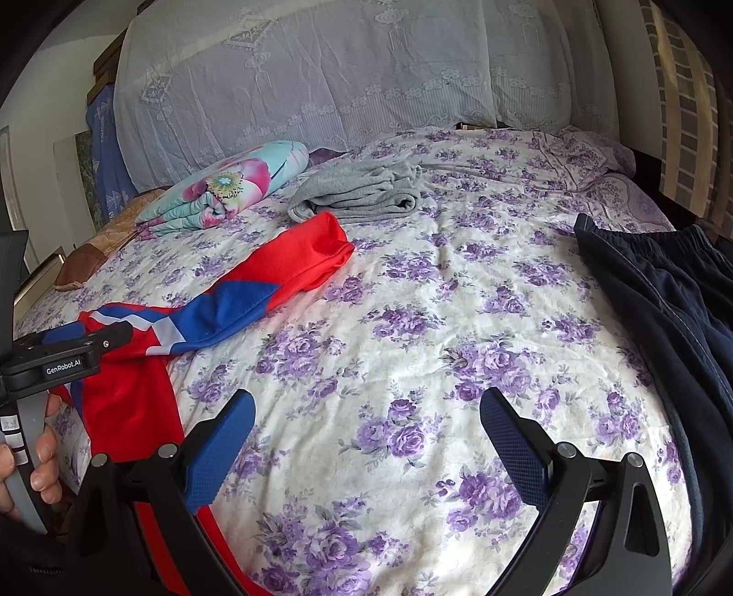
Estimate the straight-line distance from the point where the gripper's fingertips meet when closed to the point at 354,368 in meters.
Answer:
0.08

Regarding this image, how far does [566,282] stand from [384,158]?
571 mm

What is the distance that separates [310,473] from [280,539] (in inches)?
1.83

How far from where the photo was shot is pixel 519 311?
0.779ft

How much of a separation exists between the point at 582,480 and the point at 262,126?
105.3 cm

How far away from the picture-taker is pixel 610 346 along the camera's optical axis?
0.18m

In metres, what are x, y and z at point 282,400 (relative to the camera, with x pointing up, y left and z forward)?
(-0.064, 0.063, 0.192)

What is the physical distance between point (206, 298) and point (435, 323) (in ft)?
0.79

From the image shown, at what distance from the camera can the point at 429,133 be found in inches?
24.42

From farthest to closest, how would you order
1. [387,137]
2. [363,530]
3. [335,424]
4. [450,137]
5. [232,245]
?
[387,137]
[450,137]
[232,245]
[335,424]
[363,530]

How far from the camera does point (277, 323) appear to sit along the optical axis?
0.867 ft

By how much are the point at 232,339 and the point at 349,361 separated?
126 millimetres

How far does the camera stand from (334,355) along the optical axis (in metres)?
0.22

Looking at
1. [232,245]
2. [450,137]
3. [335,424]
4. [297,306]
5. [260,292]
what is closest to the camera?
[335,424]

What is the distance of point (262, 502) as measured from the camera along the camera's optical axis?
130mm

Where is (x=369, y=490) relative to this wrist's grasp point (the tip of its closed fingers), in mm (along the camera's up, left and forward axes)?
(-63, 1, 6)

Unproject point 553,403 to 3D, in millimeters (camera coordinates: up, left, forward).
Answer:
(-63, -129, 159)

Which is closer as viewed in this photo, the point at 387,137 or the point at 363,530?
the point at 363,530

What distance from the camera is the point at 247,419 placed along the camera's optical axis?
0.10m

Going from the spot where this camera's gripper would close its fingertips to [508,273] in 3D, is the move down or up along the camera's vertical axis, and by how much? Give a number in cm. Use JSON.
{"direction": "up", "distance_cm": 7.9}

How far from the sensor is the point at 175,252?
0.47 m

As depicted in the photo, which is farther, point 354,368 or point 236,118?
point 236,118

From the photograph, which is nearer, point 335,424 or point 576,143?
point 335,424

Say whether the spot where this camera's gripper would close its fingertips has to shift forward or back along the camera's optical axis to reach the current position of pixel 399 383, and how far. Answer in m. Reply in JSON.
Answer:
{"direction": "forward", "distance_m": 0.064}

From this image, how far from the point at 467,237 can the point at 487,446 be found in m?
0.29

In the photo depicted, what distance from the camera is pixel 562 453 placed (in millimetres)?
60

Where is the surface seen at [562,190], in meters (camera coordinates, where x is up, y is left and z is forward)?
(0.279, -0.444, 0.489)
